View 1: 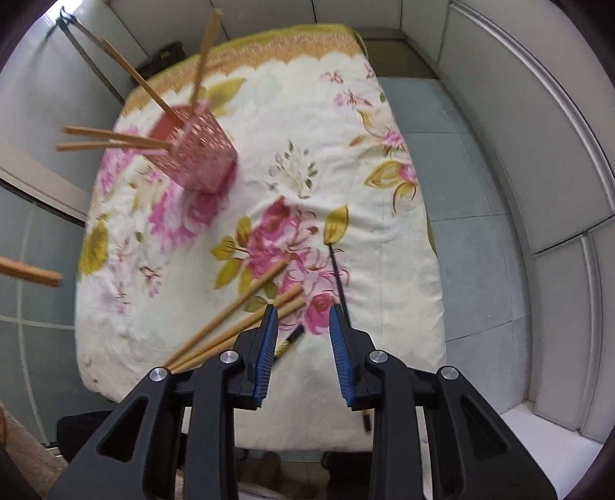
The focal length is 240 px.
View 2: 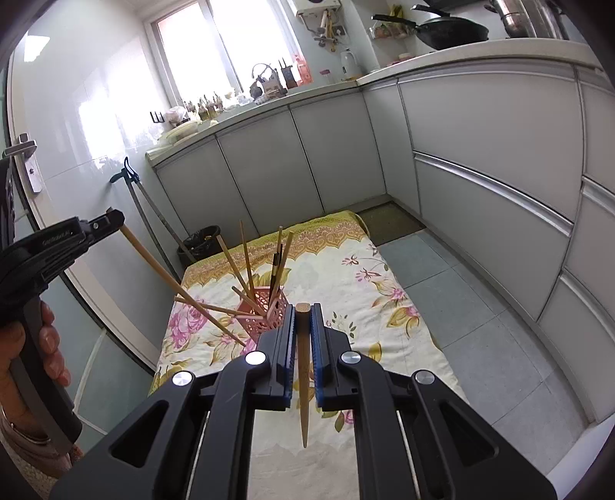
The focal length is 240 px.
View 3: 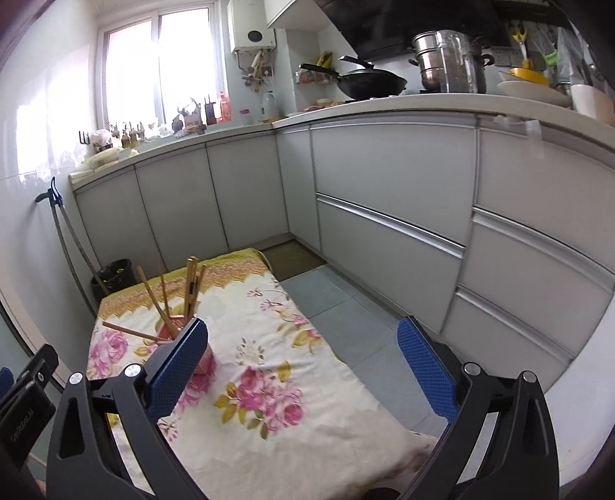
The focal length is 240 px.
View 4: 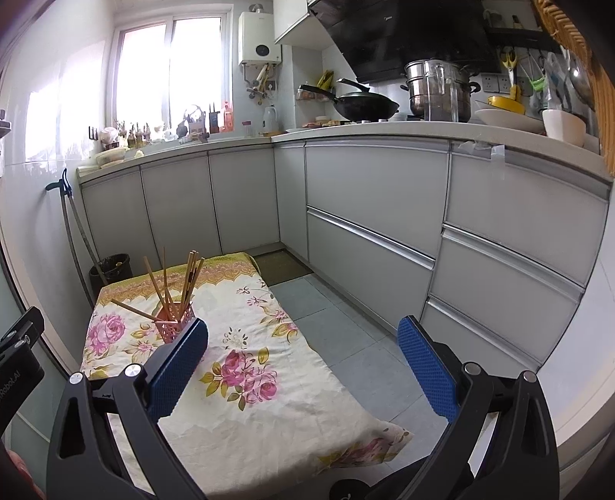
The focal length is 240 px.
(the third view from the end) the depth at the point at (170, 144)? 121.3 cm
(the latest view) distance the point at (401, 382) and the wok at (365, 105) 114.2 cm
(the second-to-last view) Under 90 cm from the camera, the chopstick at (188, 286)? yes
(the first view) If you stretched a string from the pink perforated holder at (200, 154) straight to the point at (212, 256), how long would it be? 11.9 cm
